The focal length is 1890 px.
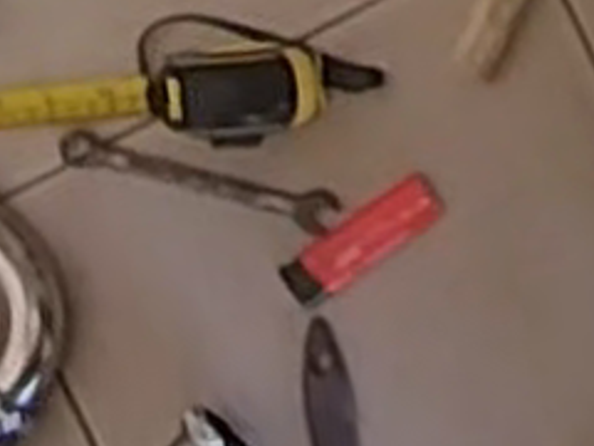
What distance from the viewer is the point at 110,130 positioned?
36.54 inches

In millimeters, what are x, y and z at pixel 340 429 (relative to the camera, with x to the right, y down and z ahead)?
(21, 99, 903)

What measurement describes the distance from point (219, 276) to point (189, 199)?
0.040m

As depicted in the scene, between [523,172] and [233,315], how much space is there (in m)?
0.156

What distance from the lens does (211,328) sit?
0.918 meters

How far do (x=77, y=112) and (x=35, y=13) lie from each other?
2.06 inches

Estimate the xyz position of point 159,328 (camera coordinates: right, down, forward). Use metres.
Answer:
(-0.066, 0.051, 0.927)

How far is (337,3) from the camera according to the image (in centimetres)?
90.5

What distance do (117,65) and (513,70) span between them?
0.192 m

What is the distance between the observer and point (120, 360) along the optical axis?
93.4 cm

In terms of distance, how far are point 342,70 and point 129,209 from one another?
0.126 m

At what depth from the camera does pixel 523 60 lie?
2.886 feet

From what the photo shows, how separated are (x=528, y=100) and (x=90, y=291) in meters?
0.234

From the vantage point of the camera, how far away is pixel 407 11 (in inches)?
35.30

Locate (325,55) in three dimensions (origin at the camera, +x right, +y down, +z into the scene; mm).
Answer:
(14, -79, 903)

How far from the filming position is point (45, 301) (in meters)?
0.922

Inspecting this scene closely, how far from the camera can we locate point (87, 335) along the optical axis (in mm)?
937

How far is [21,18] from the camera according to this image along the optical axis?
0.939 meters
